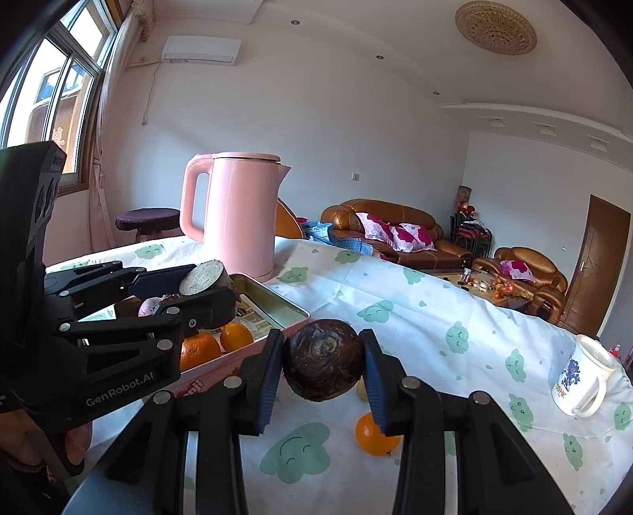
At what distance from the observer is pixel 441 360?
0.29 m

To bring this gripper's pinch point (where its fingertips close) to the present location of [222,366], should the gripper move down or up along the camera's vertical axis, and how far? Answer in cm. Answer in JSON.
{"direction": "down", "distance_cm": 4.3}

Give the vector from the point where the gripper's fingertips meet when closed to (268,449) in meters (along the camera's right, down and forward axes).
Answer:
(-0.041, 0.103, 0.022)

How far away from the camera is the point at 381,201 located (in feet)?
9.80

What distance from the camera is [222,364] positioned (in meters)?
0.18

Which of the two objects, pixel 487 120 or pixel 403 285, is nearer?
pixel 403 285

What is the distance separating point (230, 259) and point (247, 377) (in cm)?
35.1

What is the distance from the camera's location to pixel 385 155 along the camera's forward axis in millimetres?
2971

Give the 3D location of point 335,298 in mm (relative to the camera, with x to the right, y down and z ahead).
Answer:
(28, 45, 421)

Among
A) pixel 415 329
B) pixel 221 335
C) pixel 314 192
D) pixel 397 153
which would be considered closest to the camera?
pixel 221 335

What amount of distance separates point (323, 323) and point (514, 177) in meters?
4.70

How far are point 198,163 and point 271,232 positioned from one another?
19.1 centimetres

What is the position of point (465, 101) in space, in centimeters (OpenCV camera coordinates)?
(231.8, -271.6, 261.0)

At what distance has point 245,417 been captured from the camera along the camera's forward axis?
0.06 meters

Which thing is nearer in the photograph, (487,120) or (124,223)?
(124,223)

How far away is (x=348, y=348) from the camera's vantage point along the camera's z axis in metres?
0.10

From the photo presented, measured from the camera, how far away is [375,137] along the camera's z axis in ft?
9.20

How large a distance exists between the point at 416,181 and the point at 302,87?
7.211ft

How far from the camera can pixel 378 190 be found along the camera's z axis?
3.12 m

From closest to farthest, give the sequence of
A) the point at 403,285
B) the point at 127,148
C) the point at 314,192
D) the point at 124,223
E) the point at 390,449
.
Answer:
the point at 390,449, the point at 403,285, the point at 124,223, the point at 127,148, the point at 314,192

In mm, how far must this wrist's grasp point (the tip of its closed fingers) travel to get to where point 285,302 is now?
176

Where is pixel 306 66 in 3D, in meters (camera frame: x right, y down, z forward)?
(-0.146, -2.380, 2.050)

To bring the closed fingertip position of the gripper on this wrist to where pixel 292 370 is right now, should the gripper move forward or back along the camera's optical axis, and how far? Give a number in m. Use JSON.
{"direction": "back", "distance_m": 0.028}

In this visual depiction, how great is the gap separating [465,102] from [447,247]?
2462mm

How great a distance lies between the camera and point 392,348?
1.015 ft

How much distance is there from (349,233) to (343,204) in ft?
2.00

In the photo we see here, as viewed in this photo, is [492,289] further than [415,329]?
Yes
